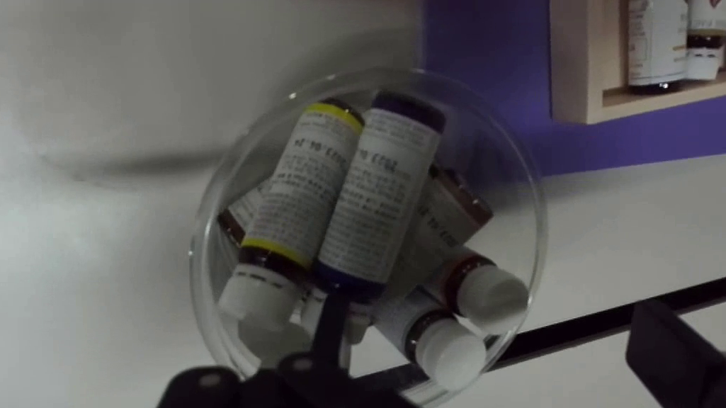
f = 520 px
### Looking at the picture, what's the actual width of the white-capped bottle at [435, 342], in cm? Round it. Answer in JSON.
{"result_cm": 2}

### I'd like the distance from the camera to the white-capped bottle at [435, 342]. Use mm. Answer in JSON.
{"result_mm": 173}

